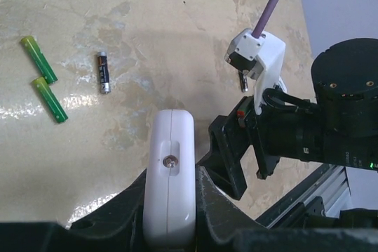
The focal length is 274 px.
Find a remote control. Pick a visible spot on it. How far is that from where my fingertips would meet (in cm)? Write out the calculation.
Where the fingertips would meet: pixel (177, 169), depth ≈ 14.8 cm
Remote control: pixel (169, 139), depth ≈ 9.8 cm
Forward = object depth − fingertip depth = 9.8 − 14.8 = -5.0 cm
Right of the fingertips ≈ 0.0 cm
Down from the fingertips ≈ -1.9 cm
Distance = √(forward² + right² + down²) = √((-5.0)² + 0.0² + (-1.9)²) = 5.3 cm
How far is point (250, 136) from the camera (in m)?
0.283
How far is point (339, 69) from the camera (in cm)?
19.6
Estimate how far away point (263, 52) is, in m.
0.250
